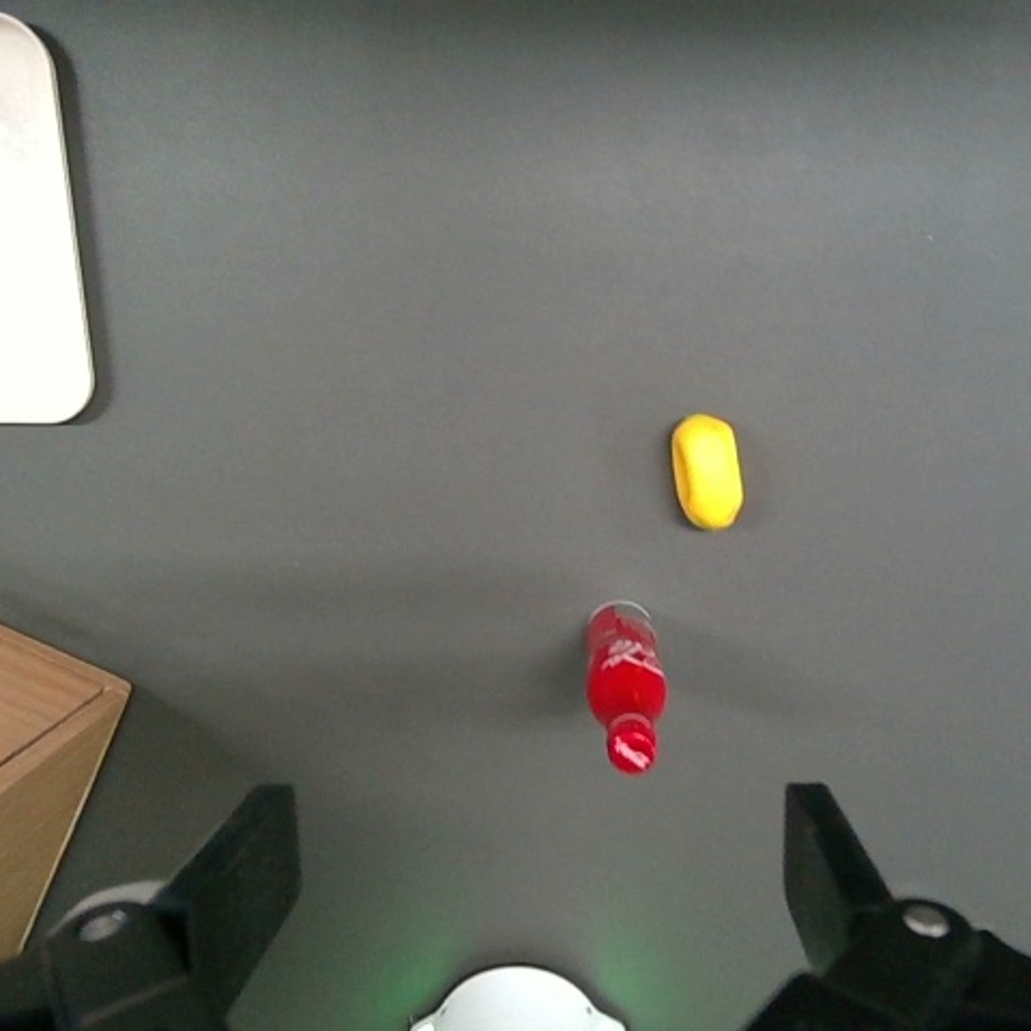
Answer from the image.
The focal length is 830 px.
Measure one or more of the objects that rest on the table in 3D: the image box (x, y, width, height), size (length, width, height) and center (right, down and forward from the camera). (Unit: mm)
1. red bottle: [586, 601, 82, 174]; [49, 39, 189]; [71, 102, 547] mm
2. yellow object: [672, 415, 71, 116]; [80, 45, 46]; [134, -33, 585] mm

